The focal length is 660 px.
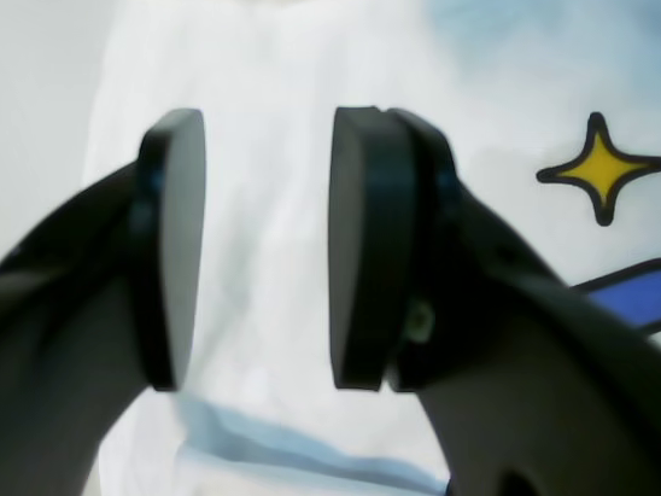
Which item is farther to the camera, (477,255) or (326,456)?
(326,456)

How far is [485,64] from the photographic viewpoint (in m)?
0.19

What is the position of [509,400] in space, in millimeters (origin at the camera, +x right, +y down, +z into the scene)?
(21, 18, 80)

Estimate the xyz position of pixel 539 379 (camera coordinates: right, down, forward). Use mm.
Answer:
(22, 14, 73)

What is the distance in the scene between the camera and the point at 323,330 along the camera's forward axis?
22.4 cm

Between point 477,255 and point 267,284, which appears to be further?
point 267,284

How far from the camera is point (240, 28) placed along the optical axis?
210 mm

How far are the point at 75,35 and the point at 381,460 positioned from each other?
0.19 metres

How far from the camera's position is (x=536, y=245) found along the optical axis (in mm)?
200

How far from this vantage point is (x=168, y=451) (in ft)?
0.80

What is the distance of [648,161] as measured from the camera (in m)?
0.19

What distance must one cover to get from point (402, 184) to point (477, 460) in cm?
3.7

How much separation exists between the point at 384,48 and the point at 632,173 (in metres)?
0.08

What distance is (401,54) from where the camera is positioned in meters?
0.20

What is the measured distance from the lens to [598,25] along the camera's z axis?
0.18 meters

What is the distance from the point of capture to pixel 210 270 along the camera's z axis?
0.23 meters

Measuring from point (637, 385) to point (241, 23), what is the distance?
179 mm

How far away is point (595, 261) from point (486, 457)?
0.12 metres

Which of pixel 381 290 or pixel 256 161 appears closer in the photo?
pixel 381 290

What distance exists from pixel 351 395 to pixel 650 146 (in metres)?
0.12

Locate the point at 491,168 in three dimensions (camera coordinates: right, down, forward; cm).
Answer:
(4.8, -2.4, 19.9)
